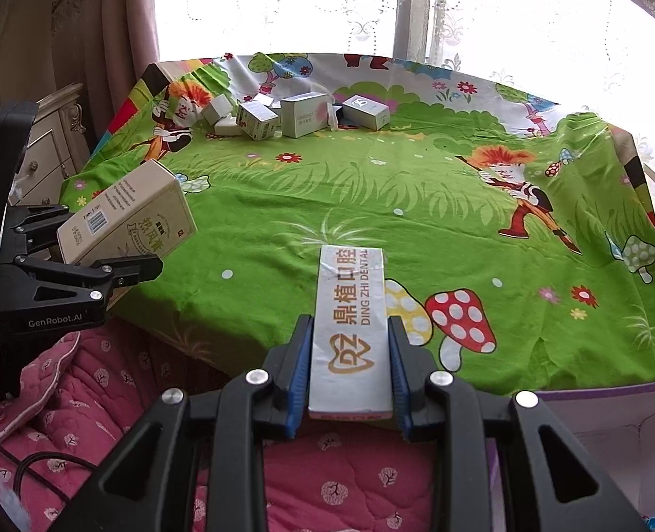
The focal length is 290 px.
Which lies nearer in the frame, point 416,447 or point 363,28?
point 416,447

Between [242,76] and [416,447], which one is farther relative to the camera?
[242,76]

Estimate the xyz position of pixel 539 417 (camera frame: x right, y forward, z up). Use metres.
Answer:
(0.056, 0.055, -0.043)

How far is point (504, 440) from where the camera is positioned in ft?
0.198

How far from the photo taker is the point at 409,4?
0.435 m

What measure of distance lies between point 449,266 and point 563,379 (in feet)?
0.458

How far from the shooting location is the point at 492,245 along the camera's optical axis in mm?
255

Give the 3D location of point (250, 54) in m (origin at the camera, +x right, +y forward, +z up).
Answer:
(-0.217, 0.597, 0.551)

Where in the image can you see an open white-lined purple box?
(638, 444)

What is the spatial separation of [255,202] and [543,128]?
1.775ft

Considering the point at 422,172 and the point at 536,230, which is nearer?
the point at 536,230

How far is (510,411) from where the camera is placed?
0.063 m

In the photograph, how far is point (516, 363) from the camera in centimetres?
16.4

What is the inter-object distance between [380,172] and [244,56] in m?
0.551

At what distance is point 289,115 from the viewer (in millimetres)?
430

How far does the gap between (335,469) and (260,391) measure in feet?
0.484

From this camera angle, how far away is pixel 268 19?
1.747ft

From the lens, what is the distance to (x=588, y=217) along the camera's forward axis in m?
0.249
